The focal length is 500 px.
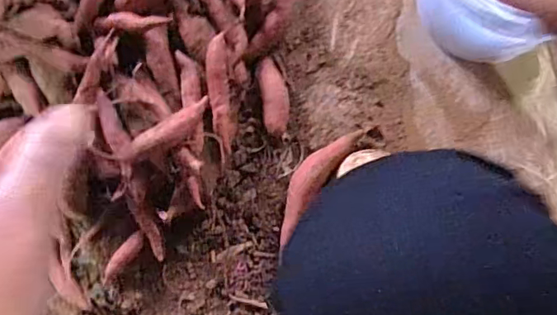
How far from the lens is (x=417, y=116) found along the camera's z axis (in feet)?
2.215

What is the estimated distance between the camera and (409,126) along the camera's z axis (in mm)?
674

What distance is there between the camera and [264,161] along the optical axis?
26.58 inches

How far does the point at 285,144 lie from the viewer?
0.678 meters

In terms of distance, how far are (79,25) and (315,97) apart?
322 millimetres

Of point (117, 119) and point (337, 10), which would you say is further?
point (337, 10)

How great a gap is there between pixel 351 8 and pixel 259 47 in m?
0.144

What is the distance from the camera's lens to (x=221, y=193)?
0.661 m

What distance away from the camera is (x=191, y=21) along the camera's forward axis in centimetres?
64.9

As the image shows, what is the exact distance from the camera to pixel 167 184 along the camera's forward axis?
2.084 ft

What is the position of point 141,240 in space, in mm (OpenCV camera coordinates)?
(-181, 109, 661)

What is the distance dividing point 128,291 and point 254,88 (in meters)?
0.323

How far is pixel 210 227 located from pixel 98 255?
157 mm

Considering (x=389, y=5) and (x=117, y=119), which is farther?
(x=389, y=5)

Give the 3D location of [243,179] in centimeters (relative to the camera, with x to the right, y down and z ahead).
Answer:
(-4.6, 3.0, 67.1)

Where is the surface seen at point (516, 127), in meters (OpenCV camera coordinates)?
(0.309, -0.039, 0.666)

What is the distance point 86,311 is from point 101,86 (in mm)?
311

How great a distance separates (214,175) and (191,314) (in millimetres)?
186

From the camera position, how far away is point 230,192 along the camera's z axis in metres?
0.666

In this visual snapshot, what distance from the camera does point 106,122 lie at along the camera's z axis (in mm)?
621

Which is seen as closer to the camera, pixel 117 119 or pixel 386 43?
pixel 117 119
